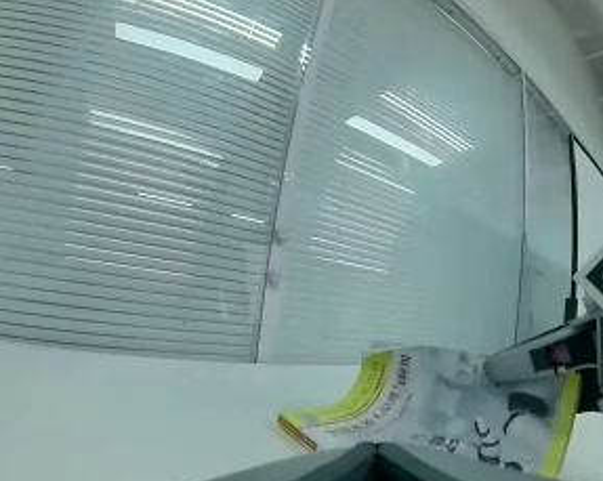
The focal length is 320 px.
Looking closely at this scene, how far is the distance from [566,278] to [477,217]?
90.7 cm

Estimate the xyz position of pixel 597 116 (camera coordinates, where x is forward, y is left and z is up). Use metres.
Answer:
(1.926, -2.414, 1.168)

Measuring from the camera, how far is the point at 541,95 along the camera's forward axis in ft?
4.595

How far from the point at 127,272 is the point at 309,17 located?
790mm

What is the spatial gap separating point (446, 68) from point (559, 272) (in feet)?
3.900

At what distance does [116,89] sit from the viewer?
61.5cm

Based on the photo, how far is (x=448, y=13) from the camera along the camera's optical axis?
1.110 m

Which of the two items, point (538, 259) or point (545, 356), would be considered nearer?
point (545, 356)

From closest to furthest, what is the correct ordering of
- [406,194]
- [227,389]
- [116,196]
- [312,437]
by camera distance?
[312,437], [227,389], [116,196], [406,194]

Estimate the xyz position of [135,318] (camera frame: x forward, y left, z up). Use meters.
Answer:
(0.585, 0.322, -0.140)

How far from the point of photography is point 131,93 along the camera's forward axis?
24.71 inches

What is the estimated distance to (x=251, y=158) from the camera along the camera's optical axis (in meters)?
0.720

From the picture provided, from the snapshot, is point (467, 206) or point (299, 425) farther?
point (467, 206)

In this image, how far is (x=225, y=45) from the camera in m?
0.719

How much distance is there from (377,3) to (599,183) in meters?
1.053

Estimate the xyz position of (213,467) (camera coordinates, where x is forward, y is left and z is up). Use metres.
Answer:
(0.212, 0.076, -0.172)

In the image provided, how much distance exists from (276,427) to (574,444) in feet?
1.229

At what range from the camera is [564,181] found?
1447mm

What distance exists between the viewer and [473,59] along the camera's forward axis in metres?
1.143

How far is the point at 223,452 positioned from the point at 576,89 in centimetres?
286.1

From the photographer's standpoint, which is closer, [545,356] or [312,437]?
[545,356]

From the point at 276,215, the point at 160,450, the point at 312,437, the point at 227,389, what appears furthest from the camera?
the point at 276,215

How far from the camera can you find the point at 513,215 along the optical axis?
115.1 centimetres
